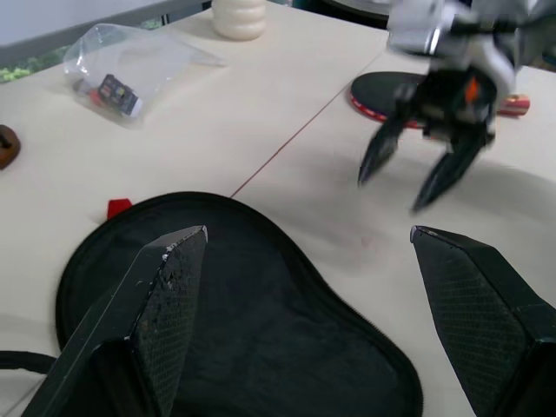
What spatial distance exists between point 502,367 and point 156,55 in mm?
519

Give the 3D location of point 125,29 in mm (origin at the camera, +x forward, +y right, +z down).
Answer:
(497, -221, -268)

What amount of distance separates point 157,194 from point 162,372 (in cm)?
28.4

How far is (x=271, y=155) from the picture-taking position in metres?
0.385

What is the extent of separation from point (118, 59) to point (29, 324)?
0.357 meters

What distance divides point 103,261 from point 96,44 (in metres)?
0.347

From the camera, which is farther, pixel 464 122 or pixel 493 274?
pixel 464 122

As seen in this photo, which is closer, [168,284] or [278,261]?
[168,284]

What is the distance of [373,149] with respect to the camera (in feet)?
0.902

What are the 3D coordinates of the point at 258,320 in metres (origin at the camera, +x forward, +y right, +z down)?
(0.244, -0.013, 0.077)

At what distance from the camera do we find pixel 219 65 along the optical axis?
1.785 ft

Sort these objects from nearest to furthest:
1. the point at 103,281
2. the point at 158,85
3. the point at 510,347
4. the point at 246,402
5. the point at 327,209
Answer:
1. the point at 510,347
2. the point at 246,402
3. the point at 103,281
4. the point at 327,209
5. the point at 158,85

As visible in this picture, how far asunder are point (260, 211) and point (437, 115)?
6.60 inches

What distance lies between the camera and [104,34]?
1.562 feet

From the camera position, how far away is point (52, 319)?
237mm

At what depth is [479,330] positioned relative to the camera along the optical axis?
7.0 cm

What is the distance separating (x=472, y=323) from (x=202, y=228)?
71mm

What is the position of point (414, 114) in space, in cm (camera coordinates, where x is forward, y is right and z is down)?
(26.4, 10.7, -7.6)

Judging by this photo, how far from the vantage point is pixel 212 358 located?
0.224 meters

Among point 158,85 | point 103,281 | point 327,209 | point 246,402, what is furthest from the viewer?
point 158,85

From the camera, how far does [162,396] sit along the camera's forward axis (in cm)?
6.7

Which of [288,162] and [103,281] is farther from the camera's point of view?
[288,162]

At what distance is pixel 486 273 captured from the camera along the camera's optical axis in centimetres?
7.0
